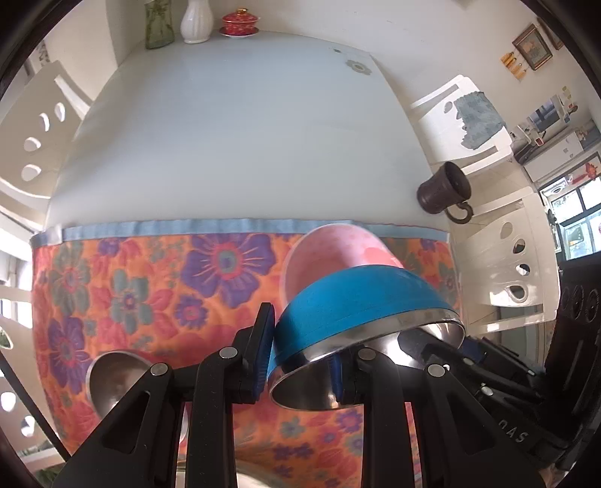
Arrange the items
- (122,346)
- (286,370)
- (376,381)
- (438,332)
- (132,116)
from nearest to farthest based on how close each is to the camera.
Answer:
(376,381) < (286,370) < (438,332) < (122,346) < (132,116)

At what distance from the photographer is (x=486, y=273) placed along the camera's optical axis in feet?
1.59

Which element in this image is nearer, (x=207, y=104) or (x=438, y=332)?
(x=438, y=332)

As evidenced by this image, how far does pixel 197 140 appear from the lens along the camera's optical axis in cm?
31.4

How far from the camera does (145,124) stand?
30.0 cm

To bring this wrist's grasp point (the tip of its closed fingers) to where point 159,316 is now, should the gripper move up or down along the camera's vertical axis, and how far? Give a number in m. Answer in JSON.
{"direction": "down", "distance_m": 0.044}

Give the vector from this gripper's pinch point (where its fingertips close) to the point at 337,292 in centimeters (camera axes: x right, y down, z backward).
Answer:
(1.7, -1.7, 3.4)

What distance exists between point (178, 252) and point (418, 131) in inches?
32.63

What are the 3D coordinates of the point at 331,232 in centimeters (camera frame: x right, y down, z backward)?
(3.7, -1.9, -25.7)

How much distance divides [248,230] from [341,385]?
0.810 ft

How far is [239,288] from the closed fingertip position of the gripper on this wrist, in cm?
15.3

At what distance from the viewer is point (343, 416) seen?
0.25 metres

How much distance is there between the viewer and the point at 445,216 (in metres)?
0.41

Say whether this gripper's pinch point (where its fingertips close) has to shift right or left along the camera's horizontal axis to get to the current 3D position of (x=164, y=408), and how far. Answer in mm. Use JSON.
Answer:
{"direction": "left", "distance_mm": 40}

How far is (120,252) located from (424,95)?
1.00 metres

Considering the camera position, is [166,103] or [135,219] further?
[166,103]

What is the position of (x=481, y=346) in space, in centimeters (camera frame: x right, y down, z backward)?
(13.9, 7.3, -12.3)

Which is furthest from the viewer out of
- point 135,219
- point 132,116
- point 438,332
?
point 132,116

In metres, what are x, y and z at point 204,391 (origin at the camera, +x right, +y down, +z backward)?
(-0.028, 0.043, -0.056)

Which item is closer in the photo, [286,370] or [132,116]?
[286,370]

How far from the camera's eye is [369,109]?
0.44 meters

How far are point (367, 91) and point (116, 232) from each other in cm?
61.7

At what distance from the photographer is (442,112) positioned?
57.7 centimetres

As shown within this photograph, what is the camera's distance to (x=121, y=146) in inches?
11.00

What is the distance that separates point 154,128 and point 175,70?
0.684ft

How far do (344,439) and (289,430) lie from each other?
8.5 centimetres

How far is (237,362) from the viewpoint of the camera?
0.237ft
